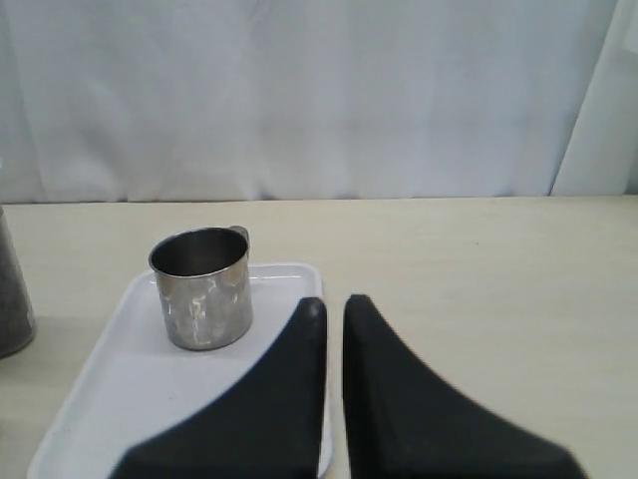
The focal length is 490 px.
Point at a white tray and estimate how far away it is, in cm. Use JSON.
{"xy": [141, 384], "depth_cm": 39.7}
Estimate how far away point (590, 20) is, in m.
0.594
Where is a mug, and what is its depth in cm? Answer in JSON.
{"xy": [200, 264], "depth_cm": 47.2}
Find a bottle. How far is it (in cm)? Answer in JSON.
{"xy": [16, 313], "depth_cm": 42.6}
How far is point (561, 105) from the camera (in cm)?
64.8
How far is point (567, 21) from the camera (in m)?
0.594
